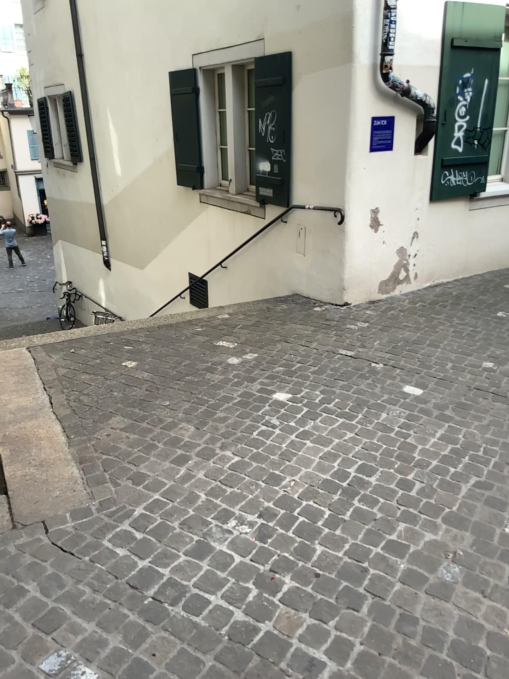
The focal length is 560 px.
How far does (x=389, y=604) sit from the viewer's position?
6.31 feet

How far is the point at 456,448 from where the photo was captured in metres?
2.87

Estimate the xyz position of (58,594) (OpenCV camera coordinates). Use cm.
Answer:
(-68, 91, 196)

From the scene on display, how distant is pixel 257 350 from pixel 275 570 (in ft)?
7.22

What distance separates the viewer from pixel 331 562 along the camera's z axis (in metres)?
2.10

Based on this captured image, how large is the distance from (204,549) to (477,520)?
1.14m

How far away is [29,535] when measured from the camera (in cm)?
226

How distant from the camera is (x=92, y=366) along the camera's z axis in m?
3.97

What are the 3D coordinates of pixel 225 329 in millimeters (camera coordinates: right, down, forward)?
(-230, -26, 4605)

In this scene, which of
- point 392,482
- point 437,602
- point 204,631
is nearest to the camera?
point 204,631

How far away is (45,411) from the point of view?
131 inches

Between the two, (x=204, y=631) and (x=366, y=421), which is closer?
(x=204, y=631)

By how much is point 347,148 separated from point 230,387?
246 cm

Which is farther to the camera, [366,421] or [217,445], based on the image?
[366,421]

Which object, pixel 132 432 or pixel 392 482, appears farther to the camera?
pixel 132 432

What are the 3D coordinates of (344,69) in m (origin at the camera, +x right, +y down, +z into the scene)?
(0.77, -2.21, 4.74)

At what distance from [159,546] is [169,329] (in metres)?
2.64

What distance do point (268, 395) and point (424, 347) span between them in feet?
4.47

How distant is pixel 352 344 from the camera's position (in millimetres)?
4164

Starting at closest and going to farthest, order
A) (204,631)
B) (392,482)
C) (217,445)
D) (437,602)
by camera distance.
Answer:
(204,631)
(437,602)
(392,482)
(217,445)

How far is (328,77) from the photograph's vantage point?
194 inches

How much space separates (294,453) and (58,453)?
1203mm

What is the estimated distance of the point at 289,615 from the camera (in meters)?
1.87
